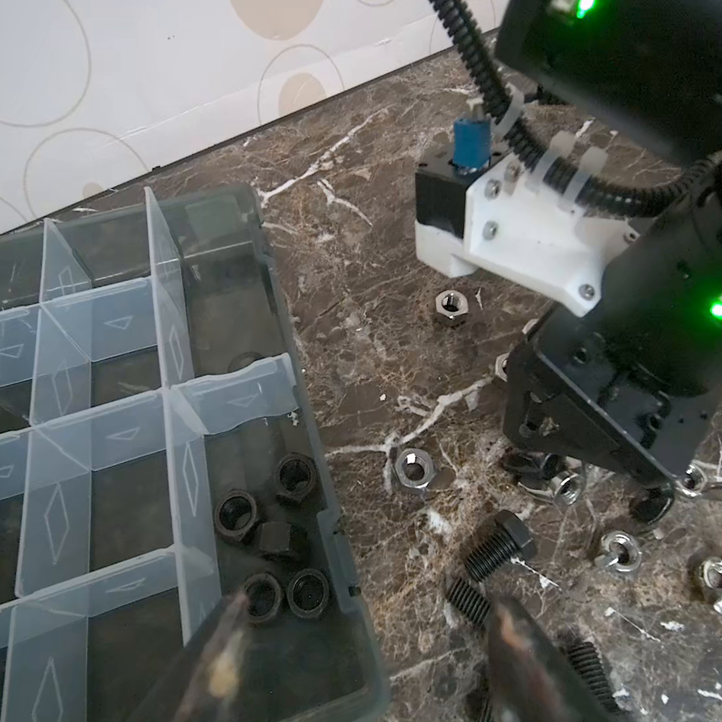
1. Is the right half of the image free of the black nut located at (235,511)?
Yes.
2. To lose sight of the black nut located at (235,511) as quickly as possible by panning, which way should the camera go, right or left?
Right.
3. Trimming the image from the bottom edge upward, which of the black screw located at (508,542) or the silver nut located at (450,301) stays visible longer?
The silver nut.
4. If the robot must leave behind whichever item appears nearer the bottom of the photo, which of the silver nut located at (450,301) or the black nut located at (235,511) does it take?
The silver nut.
